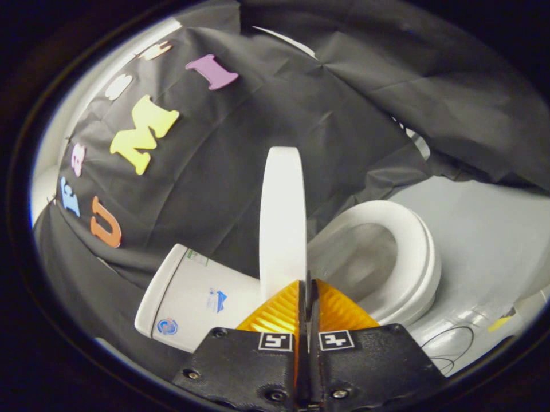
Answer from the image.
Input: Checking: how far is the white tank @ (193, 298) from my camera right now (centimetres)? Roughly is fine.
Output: 37 cm
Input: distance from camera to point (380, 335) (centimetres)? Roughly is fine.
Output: 5 cm
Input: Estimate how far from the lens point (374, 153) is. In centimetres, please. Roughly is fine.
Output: 86 cm
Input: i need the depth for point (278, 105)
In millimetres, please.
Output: 779 mm
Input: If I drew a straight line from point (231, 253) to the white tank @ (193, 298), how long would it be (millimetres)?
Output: 692 mm
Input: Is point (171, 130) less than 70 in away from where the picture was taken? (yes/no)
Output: Yes
